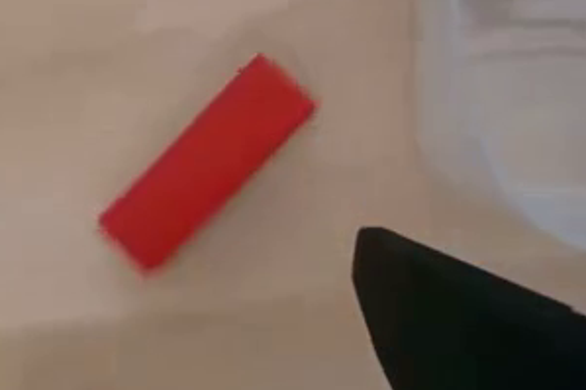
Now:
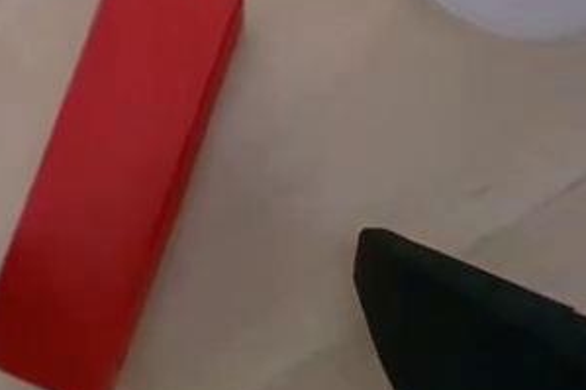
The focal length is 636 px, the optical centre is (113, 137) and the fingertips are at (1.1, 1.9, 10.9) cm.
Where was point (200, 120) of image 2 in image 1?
[264, 157]
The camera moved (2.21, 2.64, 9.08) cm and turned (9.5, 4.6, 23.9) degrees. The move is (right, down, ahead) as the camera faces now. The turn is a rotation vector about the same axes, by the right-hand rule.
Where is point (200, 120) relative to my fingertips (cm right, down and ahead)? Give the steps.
Match in image 1: (264, 157)
Lens distortion: small
With the camera's turn undone = (264, 157) rotated by (-9.5, -4.6, -23.9) degrees = (230, 207)
Disparity in y = 207 - 120 = 87 px
Pixels from centre = 207 - 137 = 70 px
Depth = (focal length · move down - pixels from centre · move ahead) / disparity = (636 · 2.64 - 70 · 9.08) / 87 = (1679.04 - 635.6) / 87 = 1043.44 / 87 = 12.0 cm
Right of the camera = (x - centre x) · depth / focal length = (200 - 113) · 12.0 / 636 = 1.6 cm
Down from the camera = (y - centre y) · depth / focal length = (120 - 137) · 12.0 / 636 = -0.3 cm
From the fingertips = (right, down, depth) - fingertips = (1.6, -0.3, 12.0) - (1.1, 1.9, 10.9) = (0.5, -2.2, 1.1) cm
Would the fingertips close on that exact spot? no
